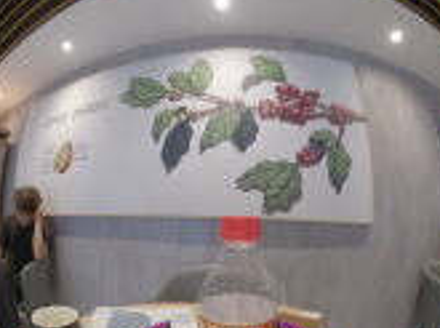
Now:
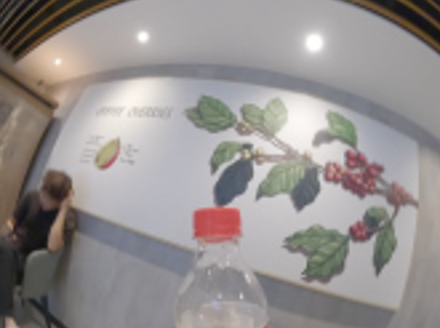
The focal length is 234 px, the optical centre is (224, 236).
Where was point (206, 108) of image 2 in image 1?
[138, 88]
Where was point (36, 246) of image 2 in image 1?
[25, 261]
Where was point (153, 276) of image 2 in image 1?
[131, 250]
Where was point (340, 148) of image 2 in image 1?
[269, 85]
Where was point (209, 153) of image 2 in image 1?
[149, 126]
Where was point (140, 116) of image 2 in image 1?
[82, 115]
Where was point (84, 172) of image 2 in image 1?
[47, 181]
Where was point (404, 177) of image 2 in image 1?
[343, 97]
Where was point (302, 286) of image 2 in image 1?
[267, 220]
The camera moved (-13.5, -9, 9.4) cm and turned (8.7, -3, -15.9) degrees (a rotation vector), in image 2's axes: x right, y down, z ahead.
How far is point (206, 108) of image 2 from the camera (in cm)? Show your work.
Same point in image 1: (138, 88)
Lens distortion: too large to triangulate
Depth ≈ 140.8 cm
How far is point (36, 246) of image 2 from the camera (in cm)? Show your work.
Same point in image 1: (25, 261)
Lens distortion: too large to triangulate
Depth ≈ 117.0 cm
